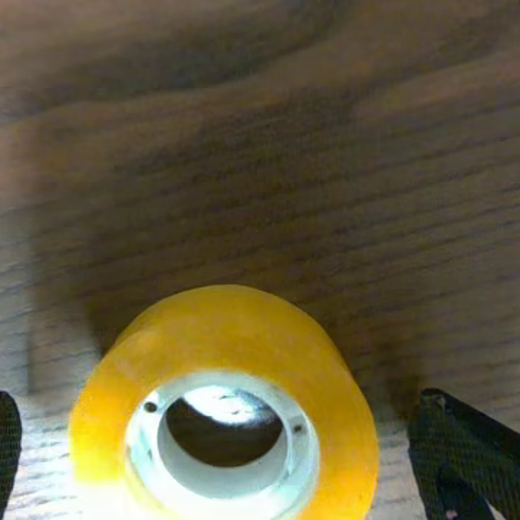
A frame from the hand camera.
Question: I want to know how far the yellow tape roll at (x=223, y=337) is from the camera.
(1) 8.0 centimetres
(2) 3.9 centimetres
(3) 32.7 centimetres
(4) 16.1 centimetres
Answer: (1)

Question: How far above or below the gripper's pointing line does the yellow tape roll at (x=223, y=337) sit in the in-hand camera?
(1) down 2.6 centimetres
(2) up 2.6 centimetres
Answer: (2)

